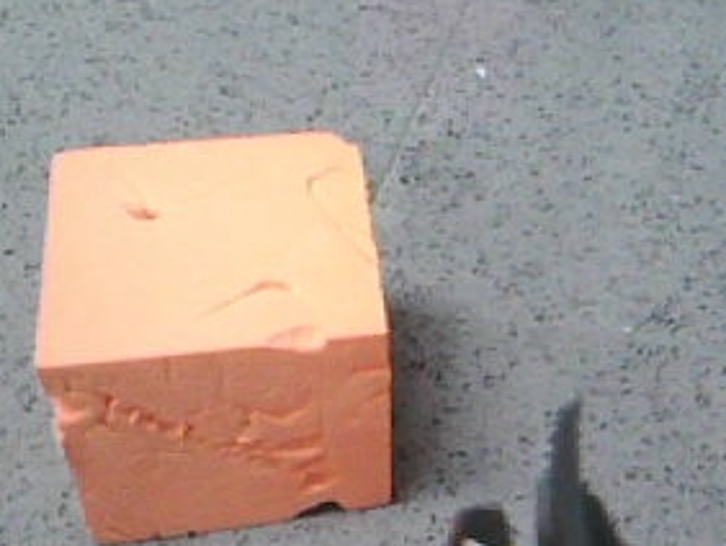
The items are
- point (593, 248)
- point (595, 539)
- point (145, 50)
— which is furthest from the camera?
point (145, 50)

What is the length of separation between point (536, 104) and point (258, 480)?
0.161m

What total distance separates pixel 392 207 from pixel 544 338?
6.1 cm

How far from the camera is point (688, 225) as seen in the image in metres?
0.340

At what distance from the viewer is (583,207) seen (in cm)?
34.5

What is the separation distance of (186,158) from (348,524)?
8.6 cm

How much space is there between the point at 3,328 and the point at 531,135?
0.153m

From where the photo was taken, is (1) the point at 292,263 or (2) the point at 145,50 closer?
(1) the point at 292,263

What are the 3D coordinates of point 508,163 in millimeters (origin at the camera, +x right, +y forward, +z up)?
(41, 358, 31)

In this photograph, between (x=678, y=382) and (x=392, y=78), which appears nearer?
(x=678, y=382)

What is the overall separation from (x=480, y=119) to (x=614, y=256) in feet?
0.214

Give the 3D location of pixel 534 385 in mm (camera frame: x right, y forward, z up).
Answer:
(41, 303, -27)

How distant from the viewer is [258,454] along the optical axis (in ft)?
0.855

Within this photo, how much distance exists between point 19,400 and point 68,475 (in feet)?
0.084

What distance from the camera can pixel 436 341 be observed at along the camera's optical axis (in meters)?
0.314

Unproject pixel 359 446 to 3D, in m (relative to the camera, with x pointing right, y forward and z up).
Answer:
(-0.001, 0.263, -0.036)

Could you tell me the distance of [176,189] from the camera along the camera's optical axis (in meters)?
0.266

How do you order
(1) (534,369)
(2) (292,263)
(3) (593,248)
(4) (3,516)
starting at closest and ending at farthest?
(2) (292,263) < (4) (3,516) < (1) (534,369) < (3) (593,248)

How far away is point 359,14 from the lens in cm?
40.9

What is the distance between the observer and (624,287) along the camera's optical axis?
32.4 centimetres

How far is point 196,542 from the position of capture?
27.7 centimetres

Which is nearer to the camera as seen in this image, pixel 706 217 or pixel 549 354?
pixel 549 354

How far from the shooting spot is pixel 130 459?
256 mm
